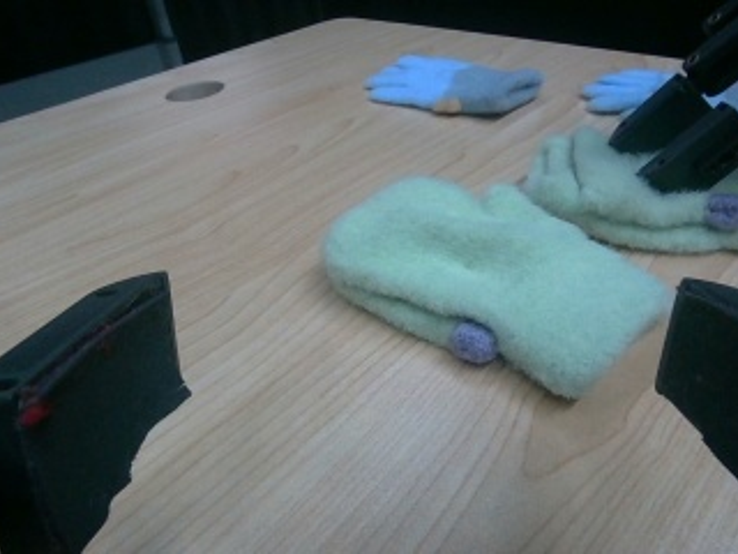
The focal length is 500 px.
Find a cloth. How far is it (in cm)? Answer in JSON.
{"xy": [443, 259], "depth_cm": 18.0}
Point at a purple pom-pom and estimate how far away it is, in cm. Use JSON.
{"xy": [471, 340], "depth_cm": 15.9}
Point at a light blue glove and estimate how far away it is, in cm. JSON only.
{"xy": [443, 86], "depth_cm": 34.5}
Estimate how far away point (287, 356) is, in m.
0.176
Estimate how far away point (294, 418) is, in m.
0.155
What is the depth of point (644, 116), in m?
0.221
